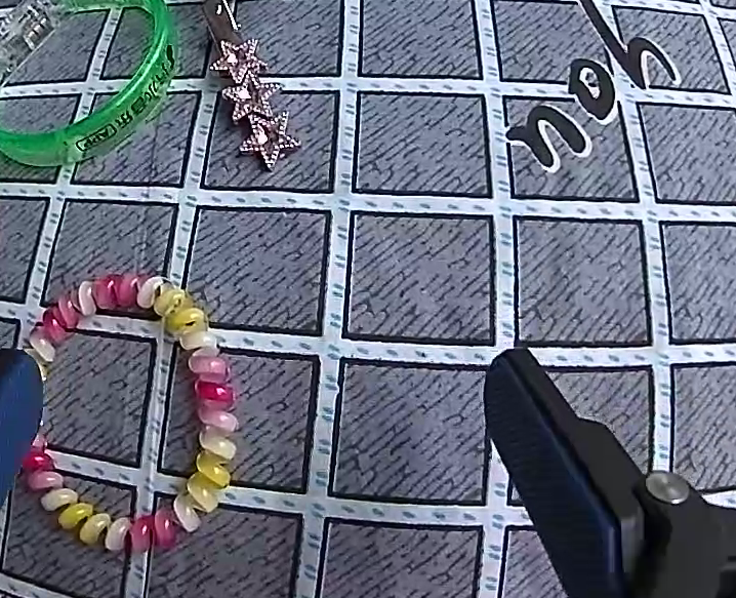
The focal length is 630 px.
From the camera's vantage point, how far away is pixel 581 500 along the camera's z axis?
82 mm

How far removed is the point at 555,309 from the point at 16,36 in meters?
0.193

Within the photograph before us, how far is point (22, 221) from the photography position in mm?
170

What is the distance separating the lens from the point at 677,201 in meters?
0.164

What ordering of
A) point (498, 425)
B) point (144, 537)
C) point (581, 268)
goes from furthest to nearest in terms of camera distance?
point (581, 268) → point (144, 537) → point (498, 425)

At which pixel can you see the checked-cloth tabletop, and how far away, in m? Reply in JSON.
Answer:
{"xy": [585, 208], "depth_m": 0.164}

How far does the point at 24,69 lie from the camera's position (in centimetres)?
18.9

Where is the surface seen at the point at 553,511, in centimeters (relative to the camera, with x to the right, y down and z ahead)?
(2.9, 3.3, 9.1)

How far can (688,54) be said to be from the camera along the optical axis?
0.588ft

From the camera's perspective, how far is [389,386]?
154 millimetres

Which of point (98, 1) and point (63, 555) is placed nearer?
point (63, 555)

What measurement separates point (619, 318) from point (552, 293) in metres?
0.020

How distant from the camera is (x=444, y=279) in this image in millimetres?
161

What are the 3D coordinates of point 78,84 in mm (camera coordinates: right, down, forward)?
(-96, -70, 185)

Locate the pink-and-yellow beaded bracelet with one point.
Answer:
(139, 408)

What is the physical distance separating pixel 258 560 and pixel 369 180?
4.03 inches

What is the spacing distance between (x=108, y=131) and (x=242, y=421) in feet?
0.304

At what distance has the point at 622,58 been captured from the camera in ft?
0.589

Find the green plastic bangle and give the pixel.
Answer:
(73, 70)

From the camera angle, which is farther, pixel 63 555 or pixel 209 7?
pixel 209 7
